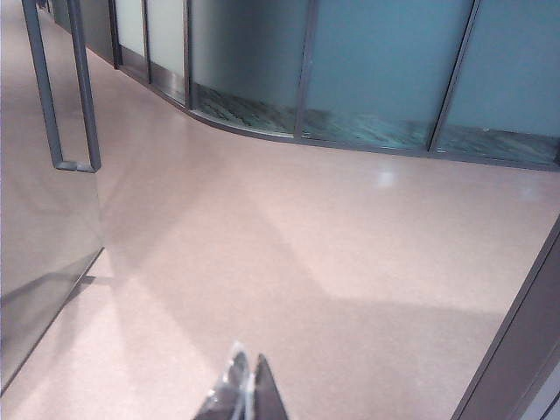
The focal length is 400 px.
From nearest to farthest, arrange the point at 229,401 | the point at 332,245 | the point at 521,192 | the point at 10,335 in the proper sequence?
the point at 229,401, the point at 10,335, the point at 332,245, the point at 521,192

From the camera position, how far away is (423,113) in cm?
264.5

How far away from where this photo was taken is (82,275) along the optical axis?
1.37 meters

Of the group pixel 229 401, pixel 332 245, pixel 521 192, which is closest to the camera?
pixel 229 401

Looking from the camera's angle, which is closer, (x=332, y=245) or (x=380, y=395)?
(x=380, y=395)

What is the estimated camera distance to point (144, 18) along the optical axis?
10.006 feet

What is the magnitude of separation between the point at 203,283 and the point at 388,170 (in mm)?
1518

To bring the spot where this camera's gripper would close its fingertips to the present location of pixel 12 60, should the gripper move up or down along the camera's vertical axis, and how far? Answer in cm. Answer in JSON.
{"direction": "up", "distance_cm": 40.0}

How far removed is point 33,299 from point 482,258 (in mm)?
1675

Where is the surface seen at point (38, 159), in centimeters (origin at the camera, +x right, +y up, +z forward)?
(-68.3, 14.1, 109.3)

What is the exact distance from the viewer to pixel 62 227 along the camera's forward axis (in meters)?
1.24

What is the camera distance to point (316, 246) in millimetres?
1664

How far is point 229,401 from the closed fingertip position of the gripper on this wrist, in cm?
1.6

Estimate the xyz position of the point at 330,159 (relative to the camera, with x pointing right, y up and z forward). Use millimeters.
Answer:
(271, 325, 2505)

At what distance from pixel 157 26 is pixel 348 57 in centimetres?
149.2

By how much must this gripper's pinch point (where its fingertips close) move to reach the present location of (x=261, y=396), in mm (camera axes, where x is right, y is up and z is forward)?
(4, 0, -14)

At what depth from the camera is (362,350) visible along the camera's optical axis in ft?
3.99

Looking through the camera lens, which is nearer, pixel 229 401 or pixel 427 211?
pixel 229 401

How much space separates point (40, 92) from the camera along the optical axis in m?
1.01

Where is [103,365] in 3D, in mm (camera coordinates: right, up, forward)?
(-488, -410, 1061)

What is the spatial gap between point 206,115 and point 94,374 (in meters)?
2.11

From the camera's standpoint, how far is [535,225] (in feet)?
6.77

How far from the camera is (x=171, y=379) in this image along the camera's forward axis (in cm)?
105.0

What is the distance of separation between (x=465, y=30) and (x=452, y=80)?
29.2 centimetres

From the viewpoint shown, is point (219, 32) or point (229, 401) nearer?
point (229, 401)

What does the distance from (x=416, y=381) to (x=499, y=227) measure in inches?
45.80

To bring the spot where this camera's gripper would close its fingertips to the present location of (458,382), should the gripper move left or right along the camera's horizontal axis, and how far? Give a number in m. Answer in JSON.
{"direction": "right", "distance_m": 0.508}
